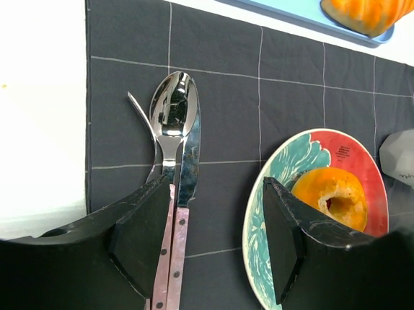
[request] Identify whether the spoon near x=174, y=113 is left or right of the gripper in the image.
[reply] left
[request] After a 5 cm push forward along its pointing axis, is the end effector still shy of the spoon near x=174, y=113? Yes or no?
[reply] yes
